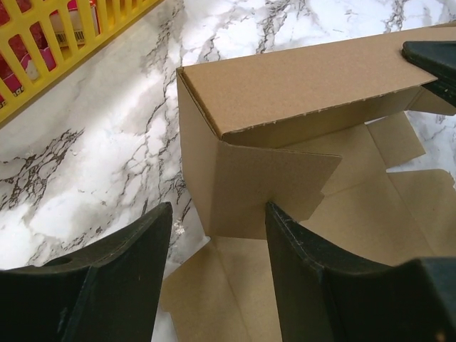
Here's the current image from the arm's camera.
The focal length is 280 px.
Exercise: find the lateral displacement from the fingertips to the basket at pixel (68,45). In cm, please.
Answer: left by 11.0 cm
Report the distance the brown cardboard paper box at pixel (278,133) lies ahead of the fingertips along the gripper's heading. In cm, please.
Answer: approx. 8.8 cm
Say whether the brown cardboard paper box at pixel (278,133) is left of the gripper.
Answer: no
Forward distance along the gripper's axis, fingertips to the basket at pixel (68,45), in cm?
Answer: approx. 11.9 cm
